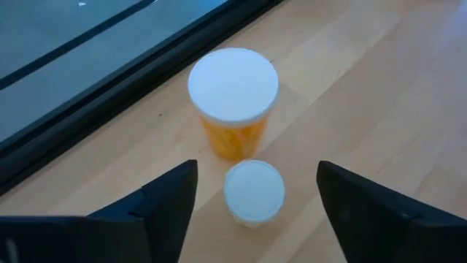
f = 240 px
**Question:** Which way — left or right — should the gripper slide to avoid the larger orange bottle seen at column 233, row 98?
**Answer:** right

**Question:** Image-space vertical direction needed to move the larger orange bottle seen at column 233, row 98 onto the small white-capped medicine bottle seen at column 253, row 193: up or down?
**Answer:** down

